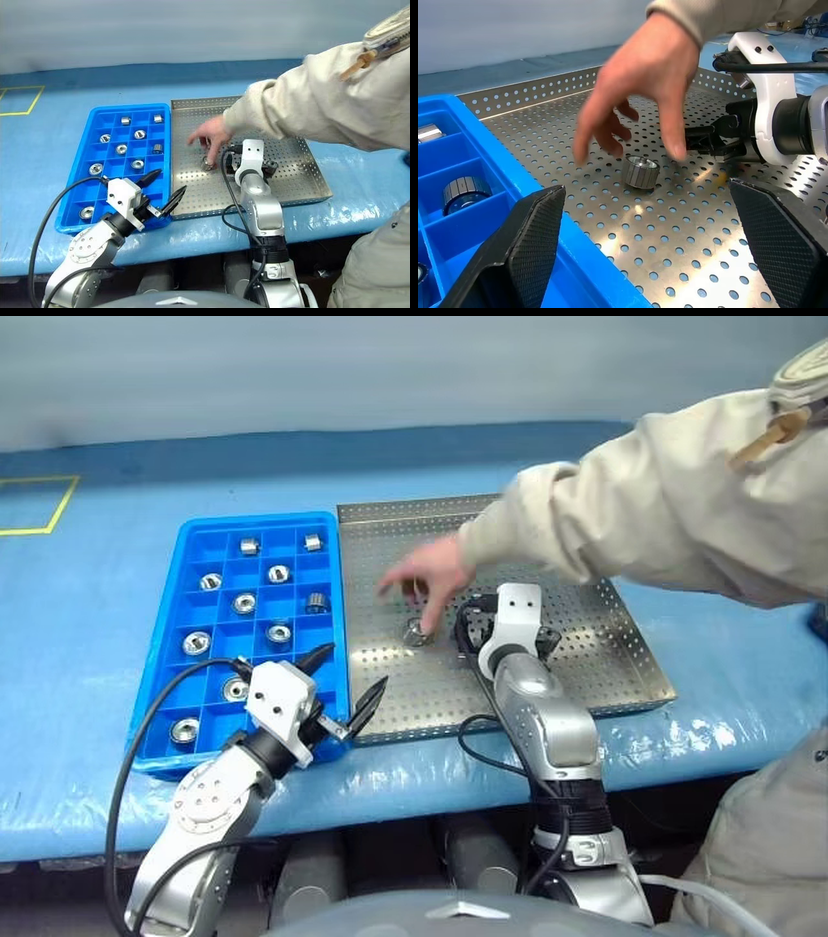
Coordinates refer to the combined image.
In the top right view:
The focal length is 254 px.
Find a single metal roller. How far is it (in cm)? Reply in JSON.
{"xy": [639, 171], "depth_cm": 25.1}
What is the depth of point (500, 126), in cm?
36.6
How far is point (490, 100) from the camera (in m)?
0.37
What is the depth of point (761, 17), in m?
0.22
